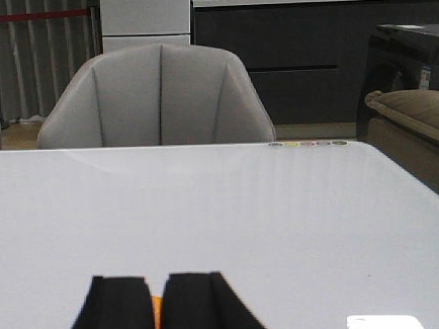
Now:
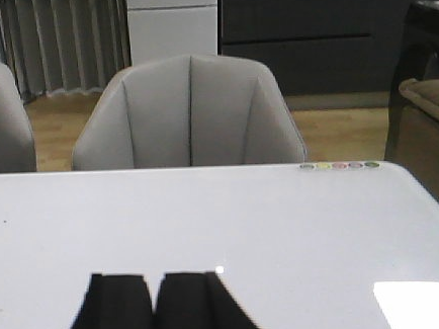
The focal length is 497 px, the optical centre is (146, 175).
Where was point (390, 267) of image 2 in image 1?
[359, 218]
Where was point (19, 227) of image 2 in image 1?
out of view
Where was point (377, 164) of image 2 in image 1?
[345, 142]
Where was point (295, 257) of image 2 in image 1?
[264, 211]
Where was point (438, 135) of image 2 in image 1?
[404, 141]
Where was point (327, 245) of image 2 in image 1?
[295, 202]
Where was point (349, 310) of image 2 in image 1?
[318, 251]
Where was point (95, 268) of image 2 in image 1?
[56, 222]
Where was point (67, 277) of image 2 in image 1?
[25, 229]
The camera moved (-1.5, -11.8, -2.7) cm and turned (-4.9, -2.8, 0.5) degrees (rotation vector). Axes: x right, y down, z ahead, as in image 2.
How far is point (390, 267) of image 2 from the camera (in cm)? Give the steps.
Same point in image 1: (359, 218)
Lens distortion: small
Corrected for the turn = (359, 218) rotated by (4.9, 2.8, -0.5) degrees = (388, 174)
Parallax in y = 174 − 267 = -93 px
Pixels from centre = 174 − 175 = -1 px
Depth = (focal length × move down − pixels from centre × move ahead) ÷ parallax = (497 × (-11.8) − (-1) × (-2.7)) ÷ (-93) = (-5864.6 − 2.7) ÷ (-93) = -5867.3 ÷ (-93) = 63.1 cm
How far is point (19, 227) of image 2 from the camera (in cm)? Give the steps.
Same point in image 1: out of view, so can't triangulate
Estimated depth ≈ 77.4 cm
